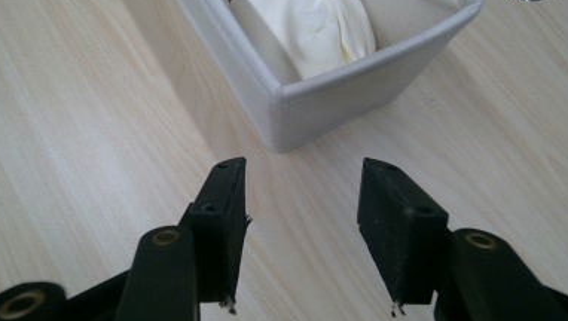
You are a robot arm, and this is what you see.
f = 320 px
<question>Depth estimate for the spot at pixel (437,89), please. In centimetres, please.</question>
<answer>24.0 cm</answer>
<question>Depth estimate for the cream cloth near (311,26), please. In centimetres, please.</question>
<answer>18.8 cm</answer>
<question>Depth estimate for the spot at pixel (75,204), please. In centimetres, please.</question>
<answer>21.7 cm</answer>
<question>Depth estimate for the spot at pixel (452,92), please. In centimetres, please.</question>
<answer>24.0 cm</answer>
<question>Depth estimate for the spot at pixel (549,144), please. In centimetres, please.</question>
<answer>23.6 cm</answer>
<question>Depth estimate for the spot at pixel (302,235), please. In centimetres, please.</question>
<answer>21.9 cm</answer>
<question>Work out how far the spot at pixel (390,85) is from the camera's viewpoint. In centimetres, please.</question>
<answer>18.1 cm</answer>
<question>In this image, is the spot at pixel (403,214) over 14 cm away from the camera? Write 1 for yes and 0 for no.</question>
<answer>0</answer>
